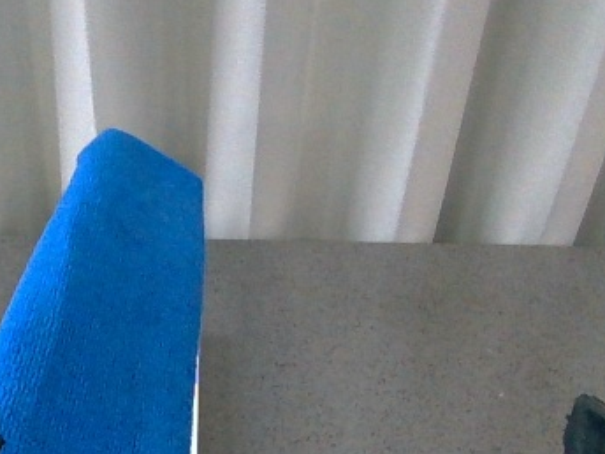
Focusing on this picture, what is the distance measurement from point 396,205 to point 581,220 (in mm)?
219

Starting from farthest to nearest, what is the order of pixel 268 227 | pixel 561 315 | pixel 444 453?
pixel 268 227 → pixel 561 315 → pixel 444 453

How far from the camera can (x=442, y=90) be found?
0.669 m

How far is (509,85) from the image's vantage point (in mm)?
714

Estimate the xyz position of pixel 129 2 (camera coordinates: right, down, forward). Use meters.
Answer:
(-0.146, -0.188, 0.589)

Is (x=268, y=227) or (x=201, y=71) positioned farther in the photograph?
(x=268, y=227)

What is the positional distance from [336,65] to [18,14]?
0.290m

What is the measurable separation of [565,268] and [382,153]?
225 mm

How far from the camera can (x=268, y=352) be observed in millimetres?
562

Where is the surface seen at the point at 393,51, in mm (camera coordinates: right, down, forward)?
(79, -156, 659)

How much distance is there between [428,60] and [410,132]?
6.9cm

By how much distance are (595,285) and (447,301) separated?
0.164 m

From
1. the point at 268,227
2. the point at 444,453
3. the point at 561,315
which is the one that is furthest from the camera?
the point at 268,227

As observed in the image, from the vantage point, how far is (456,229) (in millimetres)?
793

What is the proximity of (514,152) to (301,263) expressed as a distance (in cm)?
24.0

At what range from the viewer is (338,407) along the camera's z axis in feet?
1.687

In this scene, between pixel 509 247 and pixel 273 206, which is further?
pixel 509 247

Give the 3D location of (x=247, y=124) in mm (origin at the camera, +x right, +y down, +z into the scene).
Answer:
(-52, -94, 652)

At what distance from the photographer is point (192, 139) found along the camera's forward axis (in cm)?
68.0

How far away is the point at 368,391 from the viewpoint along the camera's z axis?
53.5 cm

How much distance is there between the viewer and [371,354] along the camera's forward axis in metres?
0.577

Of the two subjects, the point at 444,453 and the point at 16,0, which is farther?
the point at 16,0

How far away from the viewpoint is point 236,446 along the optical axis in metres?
0.464
